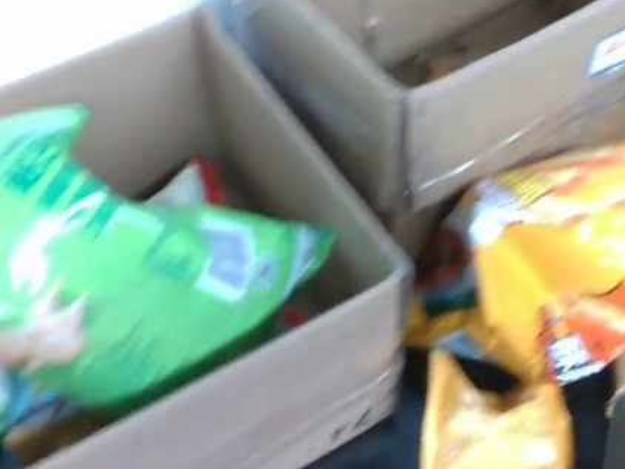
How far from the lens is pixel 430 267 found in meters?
0.505

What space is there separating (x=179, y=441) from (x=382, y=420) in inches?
5.78

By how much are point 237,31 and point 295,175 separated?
0.383ft

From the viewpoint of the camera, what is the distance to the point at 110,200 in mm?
361

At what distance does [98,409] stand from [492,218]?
0.210 meters

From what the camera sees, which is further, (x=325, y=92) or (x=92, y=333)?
(x=325, y=92)

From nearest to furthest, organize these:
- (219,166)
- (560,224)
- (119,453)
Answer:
1. (119,453)
2. (560,224)
3. (219,166)

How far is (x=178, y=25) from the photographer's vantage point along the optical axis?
1.609ft

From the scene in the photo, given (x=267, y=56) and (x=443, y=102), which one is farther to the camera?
(x=267, y=56)

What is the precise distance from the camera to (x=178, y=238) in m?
0.377

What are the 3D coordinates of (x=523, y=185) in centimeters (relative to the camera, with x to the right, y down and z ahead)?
(10.9, -2.5, 46.2)

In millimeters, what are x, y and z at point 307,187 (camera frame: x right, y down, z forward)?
(-3, -24, 458)

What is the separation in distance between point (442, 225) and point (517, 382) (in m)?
0.096

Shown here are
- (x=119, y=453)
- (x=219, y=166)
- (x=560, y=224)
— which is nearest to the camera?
(x=119, y=453)

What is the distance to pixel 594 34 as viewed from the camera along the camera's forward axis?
1.472ft

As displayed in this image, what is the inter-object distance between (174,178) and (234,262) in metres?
0.188

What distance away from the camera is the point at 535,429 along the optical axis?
0.461 meters

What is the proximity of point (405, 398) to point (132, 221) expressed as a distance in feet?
0.674

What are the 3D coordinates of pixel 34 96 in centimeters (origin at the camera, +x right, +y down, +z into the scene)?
(-14.6, -7.3, 47.5)

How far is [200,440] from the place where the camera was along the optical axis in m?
0.385

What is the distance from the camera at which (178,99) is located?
1.728 ft

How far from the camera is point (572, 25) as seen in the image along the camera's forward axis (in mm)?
433
